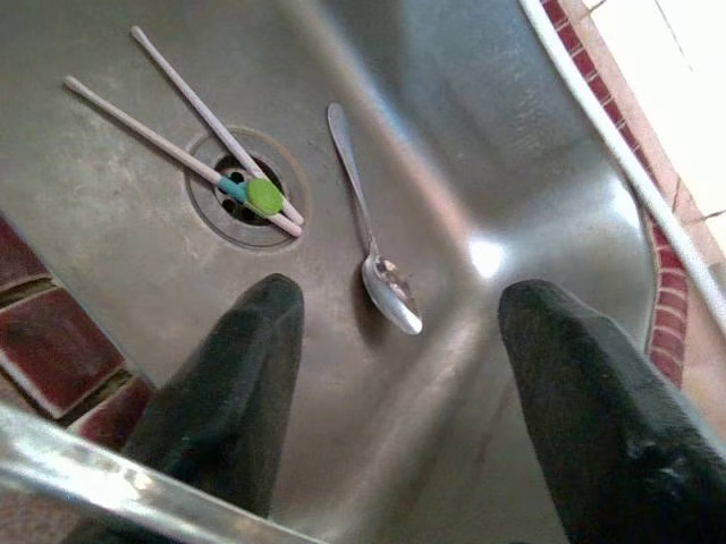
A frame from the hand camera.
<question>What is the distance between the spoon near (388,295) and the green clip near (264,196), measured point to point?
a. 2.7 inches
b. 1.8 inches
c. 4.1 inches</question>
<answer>c.</answer>
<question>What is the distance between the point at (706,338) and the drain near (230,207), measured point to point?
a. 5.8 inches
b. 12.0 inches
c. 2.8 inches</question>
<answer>b.</answer>
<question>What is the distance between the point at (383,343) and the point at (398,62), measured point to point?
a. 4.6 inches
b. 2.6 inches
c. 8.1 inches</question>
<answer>c.</answer>
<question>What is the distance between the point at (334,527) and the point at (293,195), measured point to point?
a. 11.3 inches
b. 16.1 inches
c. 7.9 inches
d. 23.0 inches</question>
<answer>c.</answer>
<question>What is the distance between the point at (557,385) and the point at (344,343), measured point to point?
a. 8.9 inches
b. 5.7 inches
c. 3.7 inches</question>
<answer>a.</answer>
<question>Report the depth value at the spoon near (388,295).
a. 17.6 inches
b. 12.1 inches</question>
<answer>b.</answer>
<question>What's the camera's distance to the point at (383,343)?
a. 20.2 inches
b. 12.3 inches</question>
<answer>b.</answer>
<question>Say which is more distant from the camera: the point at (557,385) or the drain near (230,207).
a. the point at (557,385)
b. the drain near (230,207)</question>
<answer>b.</answer>
